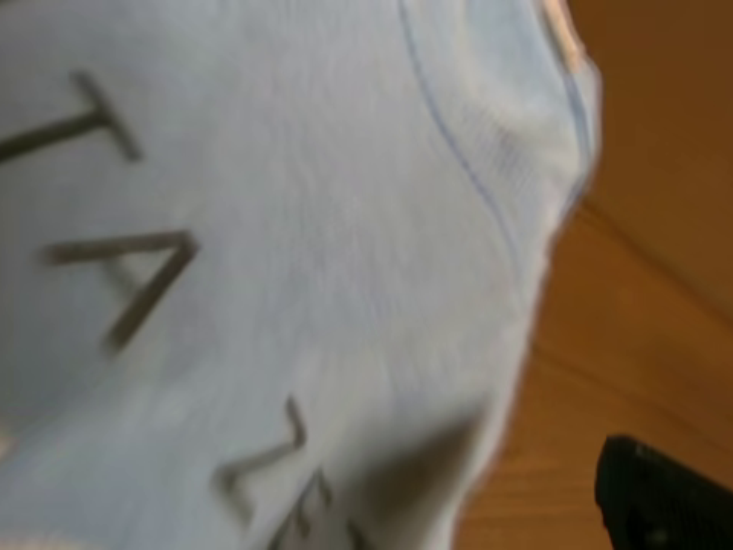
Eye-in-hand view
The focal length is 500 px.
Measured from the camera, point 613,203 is 49.7 cm away.
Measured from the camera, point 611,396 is 50.6 cm away.
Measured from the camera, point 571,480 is 45.6 cm away.
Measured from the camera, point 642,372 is 54.7 cm away.
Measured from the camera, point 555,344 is 46.0 cm away.
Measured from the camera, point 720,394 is 66.1 cm away.
